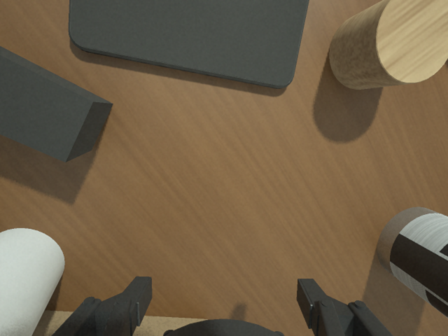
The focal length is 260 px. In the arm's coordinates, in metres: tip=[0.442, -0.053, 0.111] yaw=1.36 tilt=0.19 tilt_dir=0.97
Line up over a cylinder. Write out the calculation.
Cylinder: at (391, 44)
Going straight down, the gripper lands at: (210, 235)
Error right in the picture ≈ 0.097 m
Error up in the picture ≈ 0.133 m
Picture right, in the arm's axes = (cos(yaw), sin(yaw)) = (cos(1.36), sin(1.36)) = (0.209, 0.978)
Picture up, in the arm's axes = (-sin(yaw), cos(yaw)) = (-0.978, 0.209)
Move = error right · picture right + error up · picture up = 0.097 · (0.209, 0.978) + 0.133 · (-0.978, 0.209) = (-0.110, 0.123) m
New position = tip + move = (0.442, -0.053) + (-0.110, 0.123) = (0.332, 0.070) m
Length of the move = √((-0.110)² + 0.123²) = 0.165 m
Lined up before moving (within 0.02 m)? 0.165 ≥ 0.02, so no
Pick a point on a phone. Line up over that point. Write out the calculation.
Phone: at (197, 36)
Going straight down, the gripper lands at: (210, 235)
Error right in the picture ≈ -0.009 m
Error up in the picture ≈ 0.142 m
Picture right, in the arm's axes = (cos(yaw), sin(yaw)) = (cos(1.36), sin(1.36)) = (0.209, 0.978)
Picture up, in the arm's axes = (-sin(yaw), cos(yaw)) = (-0.978, 0.209)
Move = error right · picture right + error up · picture up = -0.009 · (0.209, 0.978) + 0.142 · (-0.978, 0.209) = (-0.141, 0.021) m
New position = tip + move = (0.442, -0.053) + (-0.141, 0.021) = (0.301, -0.032) m
Length of the move = √((-0.141)² + 0.021²) = 0.143 m
Lined up before moving (within 0.02 m)? 0.143 ≥ 0.02, so no
